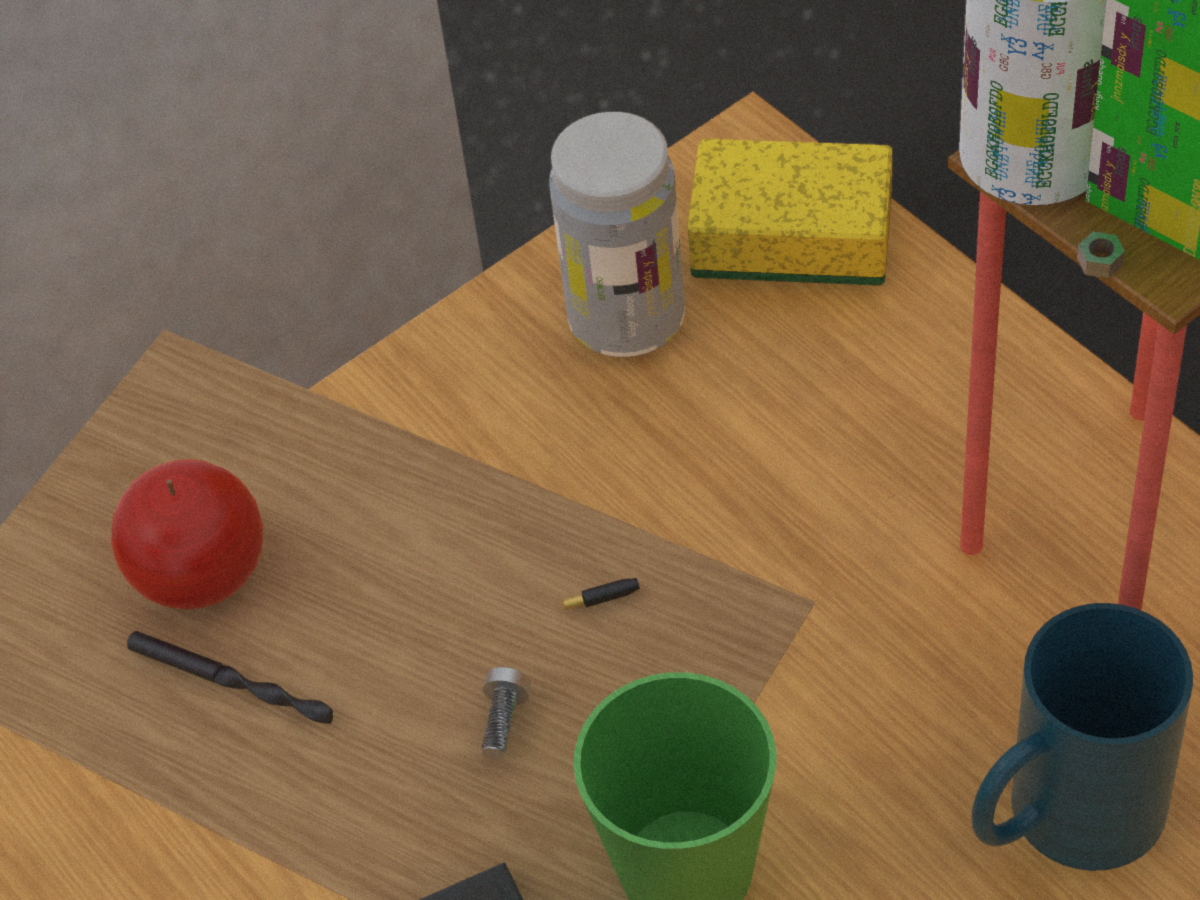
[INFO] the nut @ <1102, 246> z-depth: 1.05 m
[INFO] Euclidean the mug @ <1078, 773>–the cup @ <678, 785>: 0.19 m
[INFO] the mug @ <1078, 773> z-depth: 1.14 m
